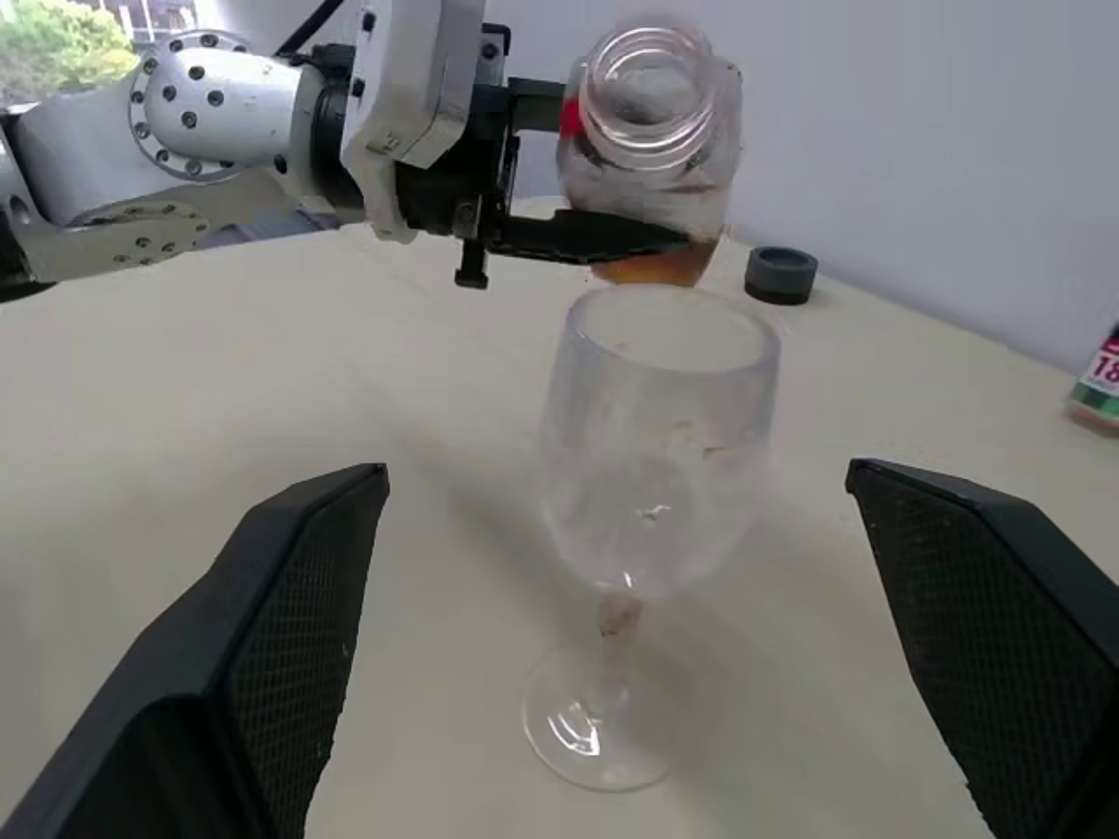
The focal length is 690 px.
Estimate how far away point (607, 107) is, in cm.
22.1
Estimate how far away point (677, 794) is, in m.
0.253
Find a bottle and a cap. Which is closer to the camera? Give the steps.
Bottle: at (647, 152), depth ~ 22.4 cm
Cap: at (778, 271), depth ~ 65.8 cm
Comparison: 22.4 < 65.8
Closer to the camera: bottle
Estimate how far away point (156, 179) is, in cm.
25.4
